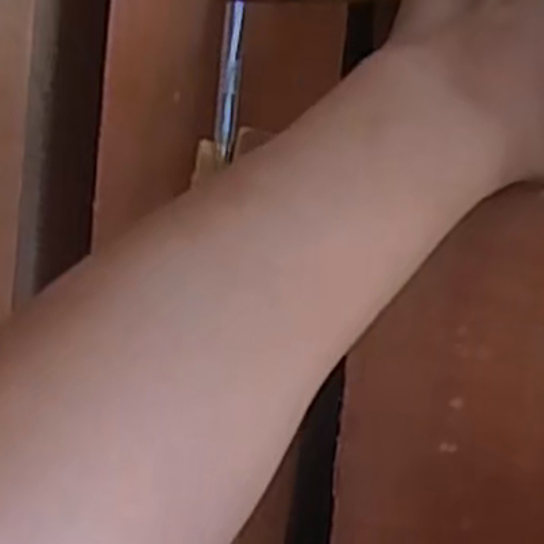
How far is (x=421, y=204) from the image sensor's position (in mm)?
288

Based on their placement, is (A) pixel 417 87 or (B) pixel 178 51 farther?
(B) pixel 178 51

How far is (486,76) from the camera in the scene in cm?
31.6

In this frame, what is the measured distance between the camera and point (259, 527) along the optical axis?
44.1 cm

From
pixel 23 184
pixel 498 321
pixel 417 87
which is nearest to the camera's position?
pixel 417 87

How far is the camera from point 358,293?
10.37 inches

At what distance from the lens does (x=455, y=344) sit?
1.192ft

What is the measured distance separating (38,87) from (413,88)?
0.256 metres

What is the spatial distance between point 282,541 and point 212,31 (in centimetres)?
22.5

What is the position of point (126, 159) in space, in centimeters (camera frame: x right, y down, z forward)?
(-6.3, -4.7, 44.7)

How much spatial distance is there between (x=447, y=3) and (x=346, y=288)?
0.413ft

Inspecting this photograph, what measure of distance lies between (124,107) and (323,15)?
0.094 m

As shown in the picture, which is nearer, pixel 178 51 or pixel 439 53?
pixel 439 53

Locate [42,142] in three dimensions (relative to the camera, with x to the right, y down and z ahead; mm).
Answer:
(-114, -63, 519)

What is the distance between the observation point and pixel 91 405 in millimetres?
177

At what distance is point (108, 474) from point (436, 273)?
217 millimetres

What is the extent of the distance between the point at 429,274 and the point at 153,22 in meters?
0.178

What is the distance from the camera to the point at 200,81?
452 millimetres

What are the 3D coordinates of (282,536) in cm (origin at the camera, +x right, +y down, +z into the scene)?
(0.5, 11.8, 44.0)

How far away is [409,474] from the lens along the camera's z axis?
0.363m

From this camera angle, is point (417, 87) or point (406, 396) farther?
point (406, 396)

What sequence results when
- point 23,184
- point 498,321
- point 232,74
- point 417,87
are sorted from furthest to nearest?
point 23,184, point 232,74, point 498,321, point 417,87

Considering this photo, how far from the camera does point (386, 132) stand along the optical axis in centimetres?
28.8
